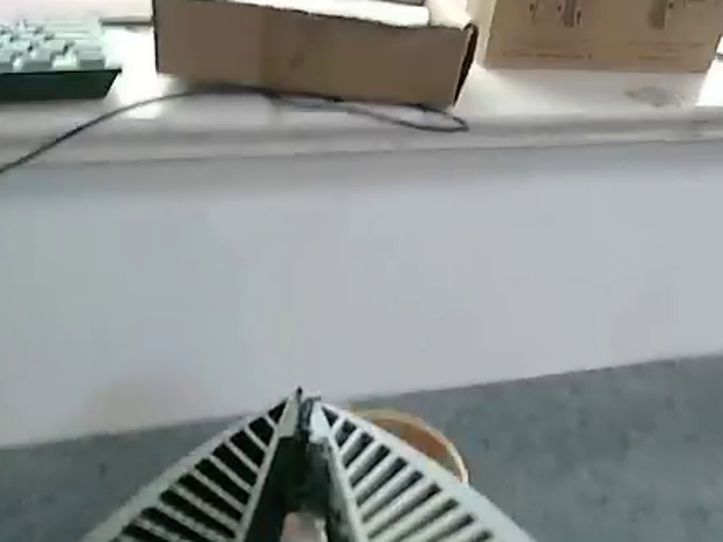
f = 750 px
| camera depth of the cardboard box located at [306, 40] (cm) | 44.6 |
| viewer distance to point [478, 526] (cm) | 9.6 |
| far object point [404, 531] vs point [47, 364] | point [47, 364] |
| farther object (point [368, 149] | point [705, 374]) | point [705, 374] |
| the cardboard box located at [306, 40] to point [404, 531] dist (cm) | 39.1 |
